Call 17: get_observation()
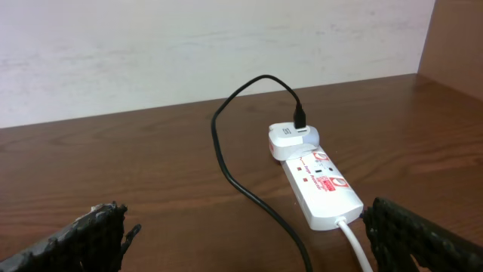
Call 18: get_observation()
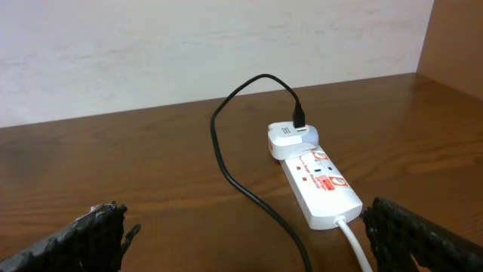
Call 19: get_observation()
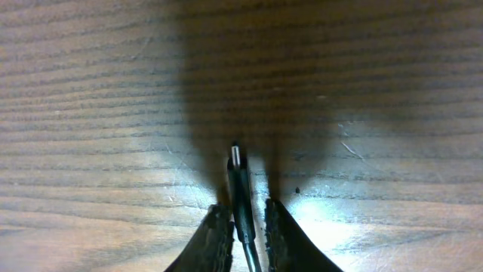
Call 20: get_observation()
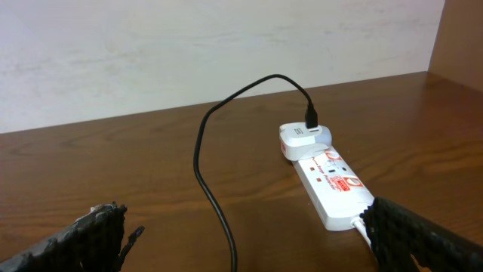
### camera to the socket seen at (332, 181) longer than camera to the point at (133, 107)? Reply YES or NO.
NO.

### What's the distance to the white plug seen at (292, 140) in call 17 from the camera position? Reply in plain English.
33.9 cm, roughly.

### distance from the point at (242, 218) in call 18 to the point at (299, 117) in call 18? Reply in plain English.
15.8 cm or so.

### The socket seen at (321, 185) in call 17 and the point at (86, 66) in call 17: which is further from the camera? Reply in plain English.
The point at (86, 66) in call 17 sits farther back.

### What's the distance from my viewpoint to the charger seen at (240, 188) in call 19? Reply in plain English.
Close to 8.5 cm.

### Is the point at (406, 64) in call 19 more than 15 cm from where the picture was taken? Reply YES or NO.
NO.

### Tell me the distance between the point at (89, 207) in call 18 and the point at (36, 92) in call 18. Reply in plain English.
My estimate is 39.8 cm.

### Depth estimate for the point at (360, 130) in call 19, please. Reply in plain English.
Depth: 7.4 cm.

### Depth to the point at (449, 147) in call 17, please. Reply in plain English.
37.5 cm, roughly.

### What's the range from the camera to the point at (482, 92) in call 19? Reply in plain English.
6.5 cm or so.

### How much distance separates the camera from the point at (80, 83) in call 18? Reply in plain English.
Roughly 56.2 cm from the viewpoint.

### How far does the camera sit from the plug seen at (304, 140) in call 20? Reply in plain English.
It's roughly 33.2 cm from the lens.

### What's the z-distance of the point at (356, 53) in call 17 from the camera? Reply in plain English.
Depth: 60.8 cm.

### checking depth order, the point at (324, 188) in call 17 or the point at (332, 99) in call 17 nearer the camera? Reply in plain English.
It's the point at (324, 188) in call 17.

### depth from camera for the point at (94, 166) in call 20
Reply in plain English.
Maybe 44.1 cm.

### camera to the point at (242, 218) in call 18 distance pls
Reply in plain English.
It's roughly 29.5 cm from the lens.

